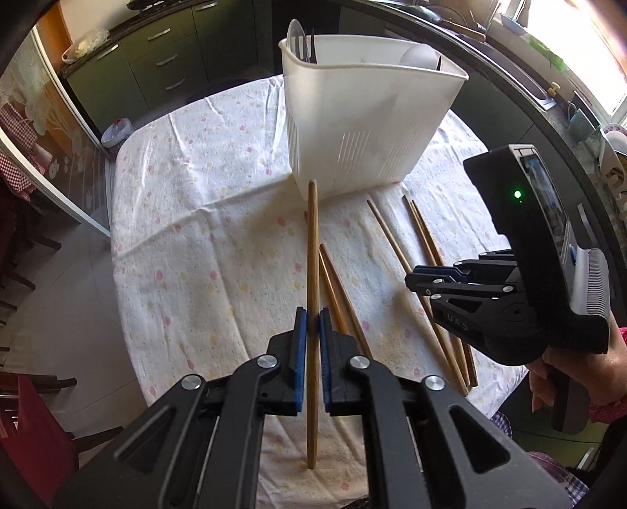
Input: In this photo, does the spot at x=153, y=246 lie less than 5 inches from the point the shot was taken from? Return a boolean.
Output: false
Input: what depth is the spot at x=326, y=136 at
Answer in inches. Number only.
Output: 6.4
Input: How much further from the camera does the spot at x=201, y=166 appear to be than the spot at x=330, y=449? Answer in inches. Number only.
Output: 3.8
Input: Tell me how far into the scene the spot at x=153, y=263 sits, measured from the camera. Answer in inches. Number only.
Output: 8.9
Input: Report the depth value at the spot at x=492, y=229. Answer in inches. Number only.
Output: 10.3
Input: Estimate the distance from the camera to the spot at x=164, y=254. Answer in inches. Number only.
Output: 9.0
